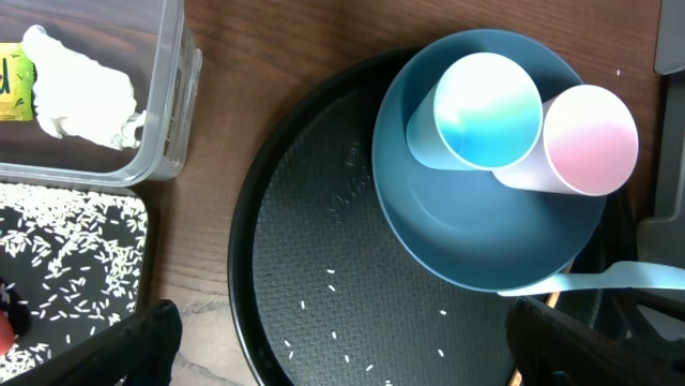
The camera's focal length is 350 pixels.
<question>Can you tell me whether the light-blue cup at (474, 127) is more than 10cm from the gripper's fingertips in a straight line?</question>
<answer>yes</answer>
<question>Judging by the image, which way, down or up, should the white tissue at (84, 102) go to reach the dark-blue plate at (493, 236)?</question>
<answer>down</answer>
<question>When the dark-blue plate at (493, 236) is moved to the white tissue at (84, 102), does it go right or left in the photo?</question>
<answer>left</answer>
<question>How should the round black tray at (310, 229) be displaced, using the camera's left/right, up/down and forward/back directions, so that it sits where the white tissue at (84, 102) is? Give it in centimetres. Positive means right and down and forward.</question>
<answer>(-15.0, -9.1, -4.9)</answer>
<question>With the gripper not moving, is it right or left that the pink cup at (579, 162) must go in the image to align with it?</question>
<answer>left</answer>
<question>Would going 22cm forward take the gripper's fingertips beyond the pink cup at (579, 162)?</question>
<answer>yes</answer>
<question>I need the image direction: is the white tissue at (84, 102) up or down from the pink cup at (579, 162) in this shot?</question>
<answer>up</answer>
